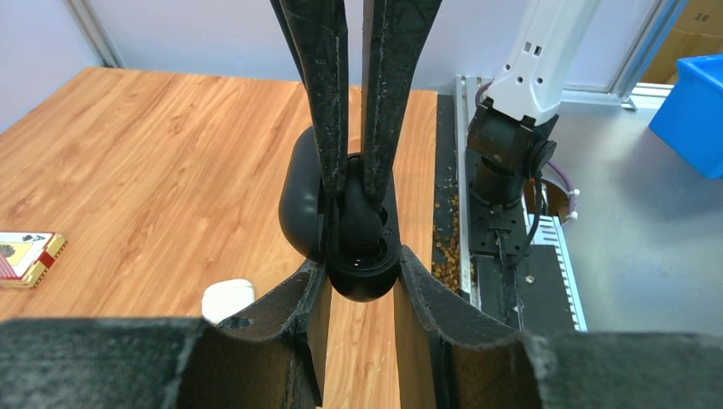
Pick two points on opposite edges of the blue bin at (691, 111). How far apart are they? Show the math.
Physical size ≈ 14.7 cm
Opposite edges: (685, 58), (685, 160)
Size in pixels = 160 - 58 = 102 px
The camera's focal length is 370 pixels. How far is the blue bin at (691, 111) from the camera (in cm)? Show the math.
Distance = focal length × physical size / size in pixels = 370 × 14.7 / 102 = 53.3 cm
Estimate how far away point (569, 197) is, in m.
0.50
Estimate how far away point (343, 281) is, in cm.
11.2
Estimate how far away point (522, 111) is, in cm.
36.8
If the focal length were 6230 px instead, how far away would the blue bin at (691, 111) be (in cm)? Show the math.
Distance = focal length × physical size / size in pixels = 6230 × 14.7 / 102 = 897.9 cm
